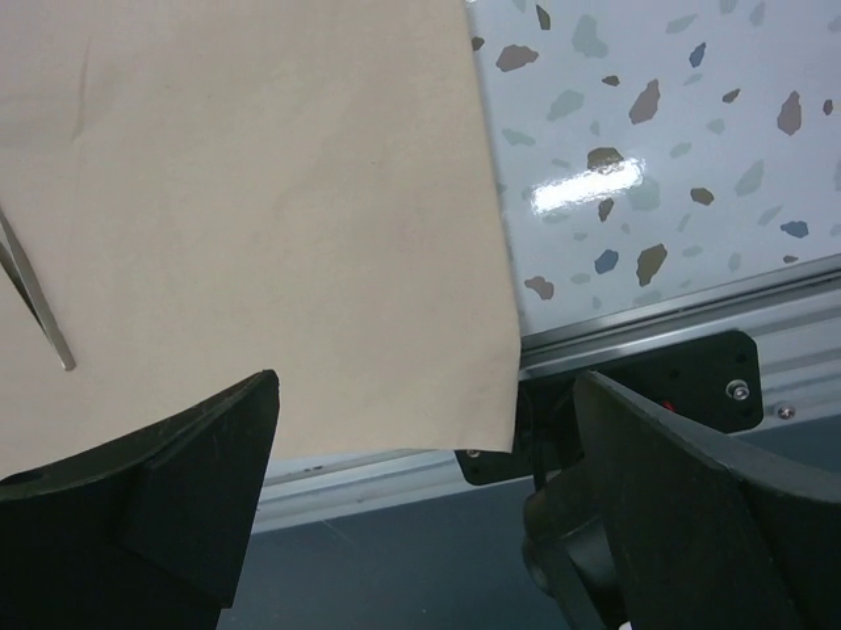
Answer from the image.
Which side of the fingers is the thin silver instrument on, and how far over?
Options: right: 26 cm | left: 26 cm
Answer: left: 26 cm
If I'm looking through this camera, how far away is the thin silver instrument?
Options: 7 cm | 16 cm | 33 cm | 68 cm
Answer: 33 cm
